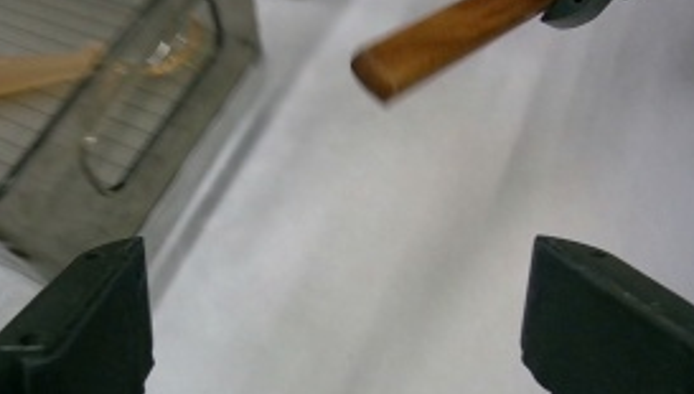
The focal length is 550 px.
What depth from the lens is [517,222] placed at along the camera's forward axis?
0.226m

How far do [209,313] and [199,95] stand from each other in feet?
0.296

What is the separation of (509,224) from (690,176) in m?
0.077

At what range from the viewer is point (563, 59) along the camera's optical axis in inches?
10.65

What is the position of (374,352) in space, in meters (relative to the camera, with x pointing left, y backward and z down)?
(-0.010, -0.198, 0.056)

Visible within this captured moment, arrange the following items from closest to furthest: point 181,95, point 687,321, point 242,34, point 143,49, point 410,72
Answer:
1. point 687,321
2. point 410,72
3. point 143,49
4. point 181,95
5. point 242,34

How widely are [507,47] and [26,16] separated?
0.251 m

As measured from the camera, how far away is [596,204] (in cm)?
23.0

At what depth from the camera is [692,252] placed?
0.718ft

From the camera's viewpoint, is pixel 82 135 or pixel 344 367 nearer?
pixel 82 135

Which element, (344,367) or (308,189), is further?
(308,189)

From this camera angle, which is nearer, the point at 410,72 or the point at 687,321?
the point at 687,321

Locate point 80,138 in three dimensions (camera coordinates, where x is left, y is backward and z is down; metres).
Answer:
(0.084, -0.167, -0.018)

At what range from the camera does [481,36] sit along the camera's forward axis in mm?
166

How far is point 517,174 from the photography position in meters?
0.238

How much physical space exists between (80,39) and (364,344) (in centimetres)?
21.5

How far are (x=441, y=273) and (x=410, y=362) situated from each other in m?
0.037

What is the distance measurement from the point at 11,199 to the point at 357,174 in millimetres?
134

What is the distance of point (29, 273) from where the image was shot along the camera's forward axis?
196mm

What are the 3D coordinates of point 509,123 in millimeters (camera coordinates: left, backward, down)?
(-70, -251, -32)

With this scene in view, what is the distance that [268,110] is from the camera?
25.6 cm

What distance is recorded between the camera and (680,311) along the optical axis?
0.075 meters

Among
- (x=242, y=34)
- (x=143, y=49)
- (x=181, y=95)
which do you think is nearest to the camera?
(x=143, y=49)
